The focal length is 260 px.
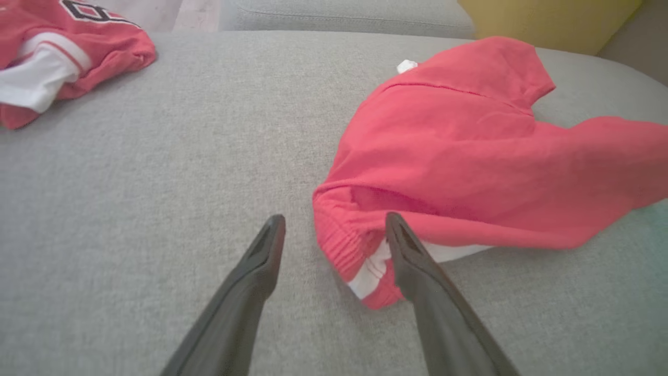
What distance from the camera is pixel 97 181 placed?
159 mm

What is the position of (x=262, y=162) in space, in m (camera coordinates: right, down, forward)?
(-0.050, -0.026, 0.180)

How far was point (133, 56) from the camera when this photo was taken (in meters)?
0.22

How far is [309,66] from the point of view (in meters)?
0.26

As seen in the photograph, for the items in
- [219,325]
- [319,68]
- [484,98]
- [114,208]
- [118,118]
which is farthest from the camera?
[319,68]

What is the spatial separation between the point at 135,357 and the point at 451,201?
176 mm

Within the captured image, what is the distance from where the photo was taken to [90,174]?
0.531 feet

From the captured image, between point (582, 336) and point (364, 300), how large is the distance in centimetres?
14.5

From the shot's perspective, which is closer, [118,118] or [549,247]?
[549,247]

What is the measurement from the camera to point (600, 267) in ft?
0.57

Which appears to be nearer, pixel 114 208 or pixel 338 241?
pixel 338 241

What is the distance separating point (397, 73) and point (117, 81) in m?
0.27

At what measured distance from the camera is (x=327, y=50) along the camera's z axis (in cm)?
29.1

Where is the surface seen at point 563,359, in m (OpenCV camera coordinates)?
(0.136, 0.095, 0.142)

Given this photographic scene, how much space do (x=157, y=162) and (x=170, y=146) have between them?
1.6cm

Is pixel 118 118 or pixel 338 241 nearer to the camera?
pixel 338 241

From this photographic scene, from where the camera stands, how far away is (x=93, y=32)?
225 mm

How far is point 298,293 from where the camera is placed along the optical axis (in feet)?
0.46

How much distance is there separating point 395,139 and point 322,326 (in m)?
0.11

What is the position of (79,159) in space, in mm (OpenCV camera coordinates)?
(-175, -28, 168)

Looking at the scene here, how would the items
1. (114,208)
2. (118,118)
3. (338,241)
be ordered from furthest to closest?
1. (118,118)
2. (114,208)
3. (338,241)

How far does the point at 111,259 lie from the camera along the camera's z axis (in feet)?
0.44

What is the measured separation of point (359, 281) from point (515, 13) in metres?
0.71
